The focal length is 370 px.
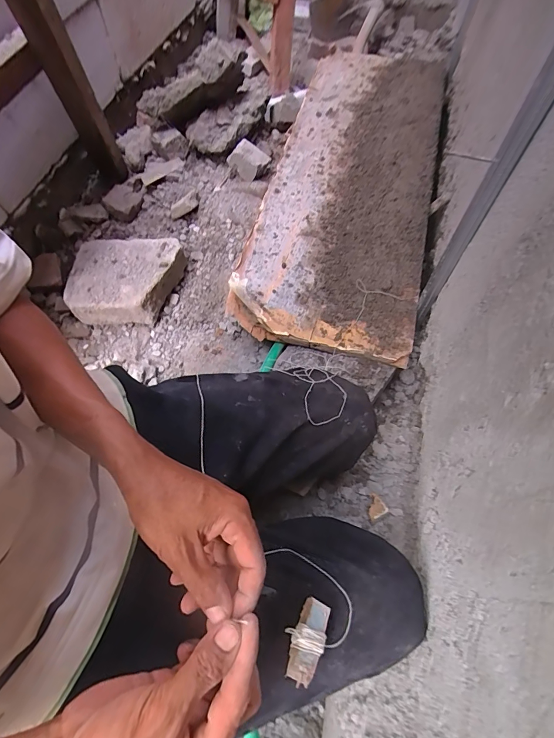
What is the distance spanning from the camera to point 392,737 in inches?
15.76

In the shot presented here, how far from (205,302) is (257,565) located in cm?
70.3

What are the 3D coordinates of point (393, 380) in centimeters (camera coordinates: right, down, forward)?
(24.5, 2.4, 77.4)

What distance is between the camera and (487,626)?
0.974ft

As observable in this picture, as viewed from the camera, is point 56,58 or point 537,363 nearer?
point 537,363

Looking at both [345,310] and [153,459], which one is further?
[345,310]

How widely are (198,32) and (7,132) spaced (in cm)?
97.0

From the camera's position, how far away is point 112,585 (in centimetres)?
33.3

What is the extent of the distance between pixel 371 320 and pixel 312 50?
3.904 ft

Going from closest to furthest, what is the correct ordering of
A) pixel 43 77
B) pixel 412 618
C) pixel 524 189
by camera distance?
pixel 412 618 → pixel 524 189 → pixel 43 77

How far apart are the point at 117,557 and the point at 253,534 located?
0.155 m

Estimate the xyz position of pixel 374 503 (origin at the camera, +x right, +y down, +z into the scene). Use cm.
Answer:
(15.9, 21.8, 59.9)

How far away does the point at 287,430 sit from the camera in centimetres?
46.0

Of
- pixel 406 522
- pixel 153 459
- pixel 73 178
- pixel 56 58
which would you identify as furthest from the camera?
pixel 73 178

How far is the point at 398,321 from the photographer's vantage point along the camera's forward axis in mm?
718

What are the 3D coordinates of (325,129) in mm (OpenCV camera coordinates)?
(130, -643, 985)

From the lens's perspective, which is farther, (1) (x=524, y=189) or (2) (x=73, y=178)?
(2) (x=73, y=178)

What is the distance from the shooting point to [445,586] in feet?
1.256

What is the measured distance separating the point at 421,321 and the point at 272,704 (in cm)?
67.3

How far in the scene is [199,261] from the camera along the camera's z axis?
0.921 metres

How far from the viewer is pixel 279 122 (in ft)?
3.577

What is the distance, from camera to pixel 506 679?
261mm

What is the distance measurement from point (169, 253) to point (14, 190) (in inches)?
14.38
